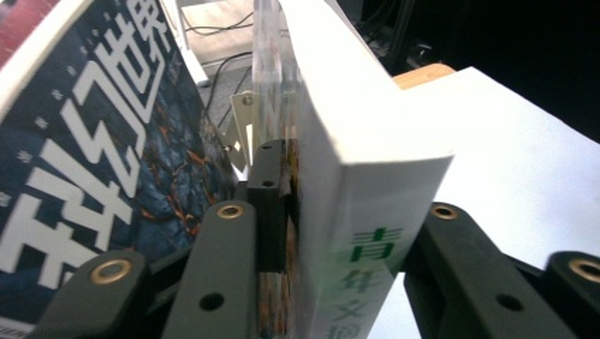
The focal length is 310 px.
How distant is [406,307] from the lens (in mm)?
293

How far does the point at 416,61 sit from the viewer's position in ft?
5.730

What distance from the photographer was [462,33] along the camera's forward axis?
56.10 inches

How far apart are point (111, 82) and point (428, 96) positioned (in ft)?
1.665

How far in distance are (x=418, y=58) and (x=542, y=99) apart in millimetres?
778

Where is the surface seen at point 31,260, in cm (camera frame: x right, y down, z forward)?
(-6.3, 2.2, 7.2)

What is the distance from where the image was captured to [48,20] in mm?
109

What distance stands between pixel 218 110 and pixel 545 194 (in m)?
1.319

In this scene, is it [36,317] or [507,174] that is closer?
[36,317]

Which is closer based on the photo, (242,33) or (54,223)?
(54,223)

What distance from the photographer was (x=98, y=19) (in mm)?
123

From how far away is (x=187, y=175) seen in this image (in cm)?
18.4

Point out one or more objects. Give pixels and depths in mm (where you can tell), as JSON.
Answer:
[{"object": "dark-covered book", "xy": [92, 163], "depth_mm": 103}, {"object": "white-spined book", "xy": [354, 212]}]

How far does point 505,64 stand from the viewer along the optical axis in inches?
49.26

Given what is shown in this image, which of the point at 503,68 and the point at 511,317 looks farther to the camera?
the point at 503,68

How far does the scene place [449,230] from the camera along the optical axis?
0.067m

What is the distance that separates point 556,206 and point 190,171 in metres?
0.440

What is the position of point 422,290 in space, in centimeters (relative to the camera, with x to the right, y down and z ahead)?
(2.8, 2.7, 6.8)
